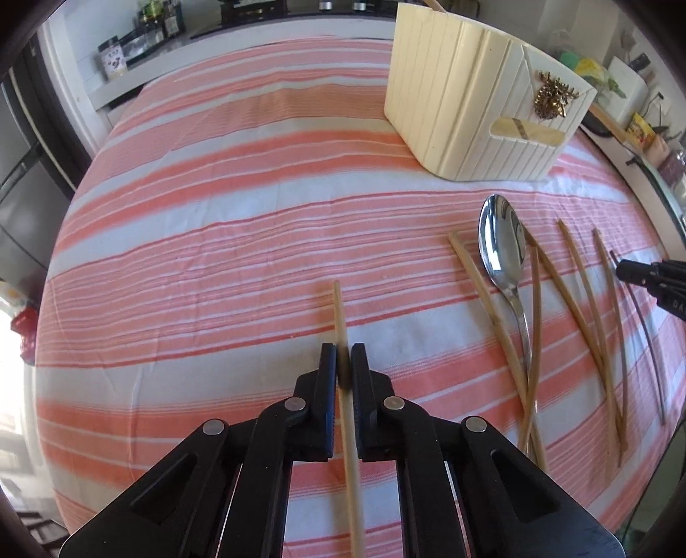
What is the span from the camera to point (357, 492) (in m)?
0.096

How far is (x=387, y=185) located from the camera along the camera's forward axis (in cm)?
17.4

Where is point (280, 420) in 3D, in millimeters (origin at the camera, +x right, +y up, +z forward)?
(-18, -40, 70)

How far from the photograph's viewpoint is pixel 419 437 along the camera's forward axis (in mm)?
62

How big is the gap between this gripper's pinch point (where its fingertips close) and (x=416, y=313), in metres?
0.045

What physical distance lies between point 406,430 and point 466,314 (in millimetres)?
91

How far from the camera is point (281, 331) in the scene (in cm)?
12.9

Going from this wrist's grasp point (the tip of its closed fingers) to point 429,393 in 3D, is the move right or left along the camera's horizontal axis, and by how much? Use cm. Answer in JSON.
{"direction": "right", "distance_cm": 4.4}

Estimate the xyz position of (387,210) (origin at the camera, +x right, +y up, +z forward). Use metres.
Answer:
(0.030, 0.047, 0.164)

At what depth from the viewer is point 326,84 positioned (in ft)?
0.814

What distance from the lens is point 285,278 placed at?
141 millimetres

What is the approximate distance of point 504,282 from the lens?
14.3 cm

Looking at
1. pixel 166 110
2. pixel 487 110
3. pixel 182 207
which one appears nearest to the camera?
pixel 487 110

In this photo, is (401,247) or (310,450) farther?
(401,247)

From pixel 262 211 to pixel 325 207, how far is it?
4.0 centimetres

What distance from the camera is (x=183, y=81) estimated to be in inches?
11.29

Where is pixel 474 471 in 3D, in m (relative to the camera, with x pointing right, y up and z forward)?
(0.035, -0.049, 0.050)

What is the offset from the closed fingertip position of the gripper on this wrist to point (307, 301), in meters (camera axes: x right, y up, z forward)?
(-0.017, 0.026, 0.006)

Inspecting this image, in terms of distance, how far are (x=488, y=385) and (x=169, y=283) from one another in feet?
0.631

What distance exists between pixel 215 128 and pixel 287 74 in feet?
0.493

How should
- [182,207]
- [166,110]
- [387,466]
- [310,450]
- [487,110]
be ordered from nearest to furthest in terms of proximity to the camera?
[310,450] < [387,466] < [487,110] < [182,207] < [166,110]

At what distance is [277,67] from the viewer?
28.3 centimetres

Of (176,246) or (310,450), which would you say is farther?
(176,246)

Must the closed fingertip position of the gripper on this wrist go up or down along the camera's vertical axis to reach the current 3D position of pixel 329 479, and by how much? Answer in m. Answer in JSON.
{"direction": "down", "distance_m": 0.056}

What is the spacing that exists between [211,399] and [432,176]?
0.207 meters

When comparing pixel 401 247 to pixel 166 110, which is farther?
pixel 166 110

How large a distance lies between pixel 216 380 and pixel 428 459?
0.344 feet
